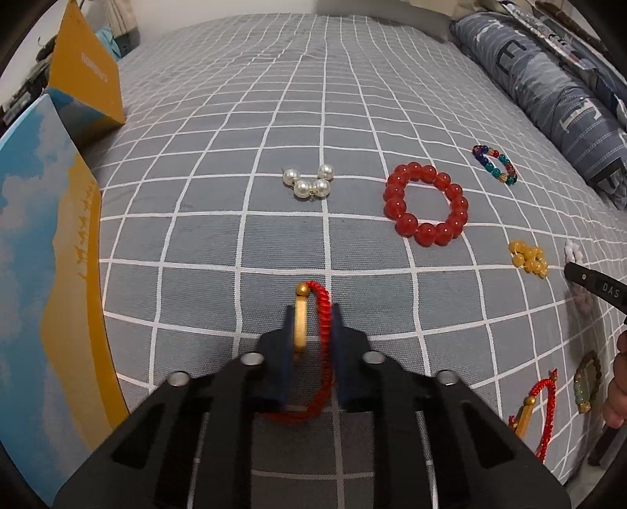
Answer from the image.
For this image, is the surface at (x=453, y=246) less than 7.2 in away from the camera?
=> Yes.
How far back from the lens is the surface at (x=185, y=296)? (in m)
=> 0.118 m.
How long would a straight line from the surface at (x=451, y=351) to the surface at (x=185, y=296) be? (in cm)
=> 14.9 cm.
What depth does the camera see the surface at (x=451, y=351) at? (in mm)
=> 108 mm.
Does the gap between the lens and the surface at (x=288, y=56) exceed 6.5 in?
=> Yes.
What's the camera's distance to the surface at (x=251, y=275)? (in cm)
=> 12.5 cm.
